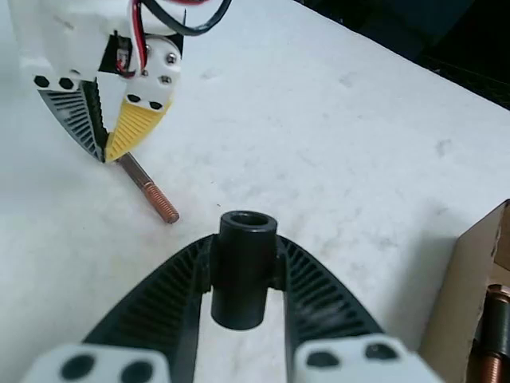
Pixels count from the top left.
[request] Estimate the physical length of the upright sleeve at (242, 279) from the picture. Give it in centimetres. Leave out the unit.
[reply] 4.2
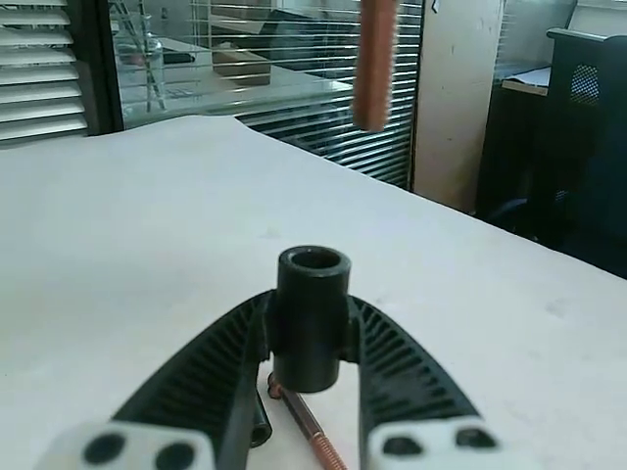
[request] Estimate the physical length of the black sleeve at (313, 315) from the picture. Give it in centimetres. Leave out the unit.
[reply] 4.3
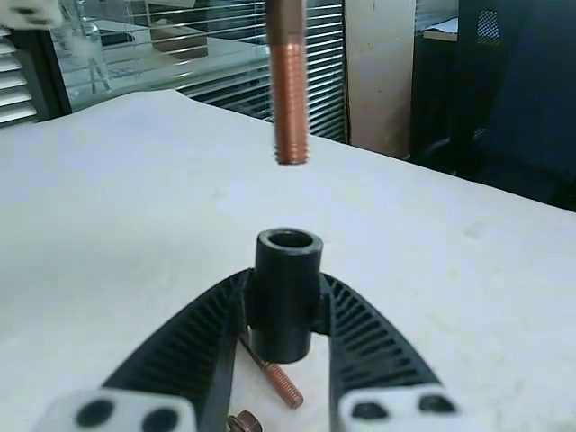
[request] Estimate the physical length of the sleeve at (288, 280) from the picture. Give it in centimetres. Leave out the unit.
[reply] 4.2
